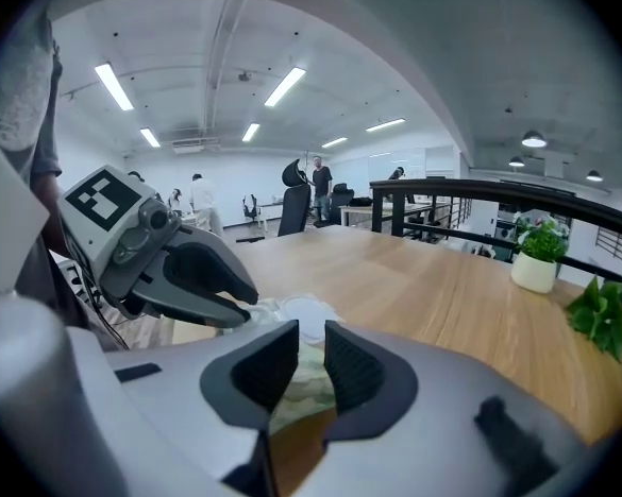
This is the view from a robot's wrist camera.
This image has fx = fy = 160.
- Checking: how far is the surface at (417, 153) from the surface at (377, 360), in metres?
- approximately 5.788 m
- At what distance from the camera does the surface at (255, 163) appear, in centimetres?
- approximately 543.6 cm
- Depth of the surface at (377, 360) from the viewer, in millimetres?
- approximately 62 mm
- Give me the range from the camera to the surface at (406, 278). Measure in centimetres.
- approximately 34.4 cm
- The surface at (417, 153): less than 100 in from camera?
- no
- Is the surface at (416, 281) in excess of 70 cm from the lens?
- no
